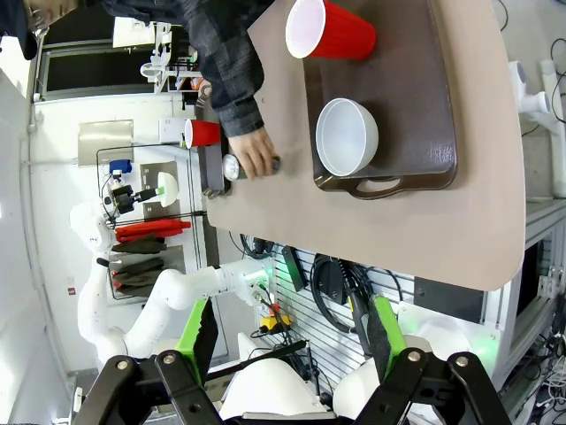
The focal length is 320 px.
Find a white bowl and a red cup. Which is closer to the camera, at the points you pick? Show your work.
White bowl: at (347, 136), depth ≈ 48.7 cm
Red cup: at (329, 29), depth ≈ 35.5 cm
Compare the depths: 35.5 < 48.7
Answer: red cup
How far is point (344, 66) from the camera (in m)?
0.490
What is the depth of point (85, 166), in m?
3.727
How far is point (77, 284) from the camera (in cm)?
375.3
